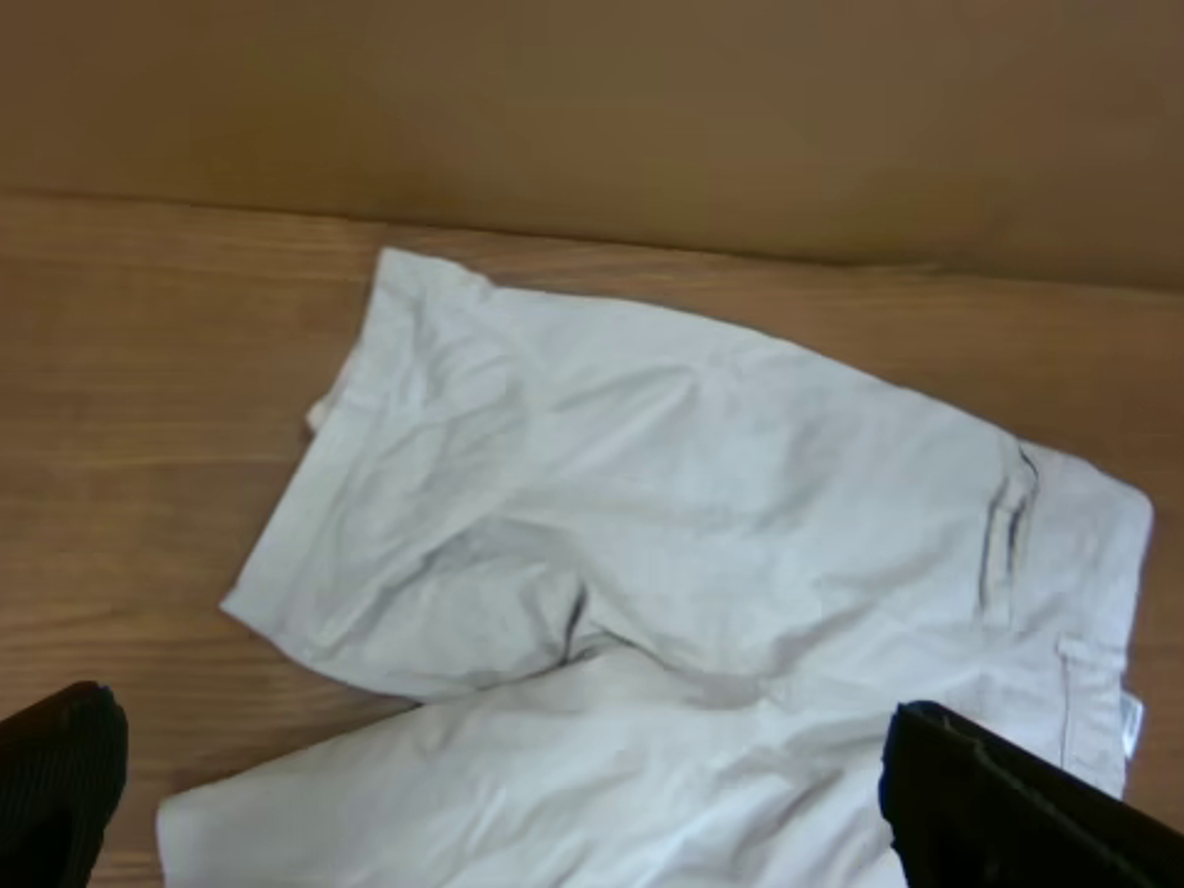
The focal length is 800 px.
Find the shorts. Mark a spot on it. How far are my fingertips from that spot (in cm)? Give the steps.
Where the fingertips would meet: pixel (500, 730), depth ≈ 9.5 cm
Shorts: pixel (706, 568), depth ≈ 49.4 cm
Ahead = object depth − fingertip depth = 49.4 − 9.5 = 39.9 cm
Right of the fingertips ≈ 12.3 cm
Down from the fingertips ≈ 4.1 cm
Straight-line distance = √(ahead² + right² + down²) = √(39.9² + 12.3² + 4.1²) = 42.0 cm
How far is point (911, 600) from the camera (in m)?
0.507
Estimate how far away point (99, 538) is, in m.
0.447
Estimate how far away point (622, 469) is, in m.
0.504
